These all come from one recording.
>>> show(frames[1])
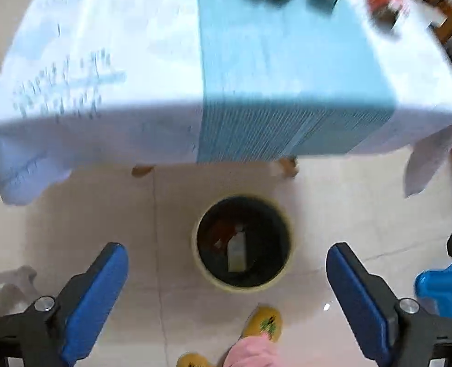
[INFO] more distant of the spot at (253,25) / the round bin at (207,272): the round bin at (207,272)
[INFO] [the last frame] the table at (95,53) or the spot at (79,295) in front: the spot at (79,295)
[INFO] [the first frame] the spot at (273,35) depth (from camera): 29.1 cm
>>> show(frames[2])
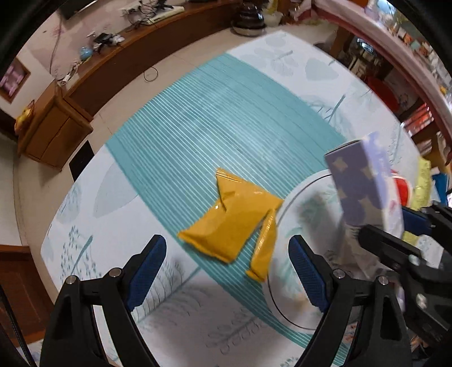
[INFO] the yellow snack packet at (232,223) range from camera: 14.3 cm
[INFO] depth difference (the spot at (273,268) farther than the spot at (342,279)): 8.6 cm
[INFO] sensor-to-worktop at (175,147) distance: 18.0 cm
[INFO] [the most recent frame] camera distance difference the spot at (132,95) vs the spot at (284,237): 85.0 cm
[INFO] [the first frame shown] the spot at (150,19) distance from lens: 27.9 cm
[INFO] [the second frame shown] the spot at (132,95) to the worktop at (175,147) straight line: 123.2 cm
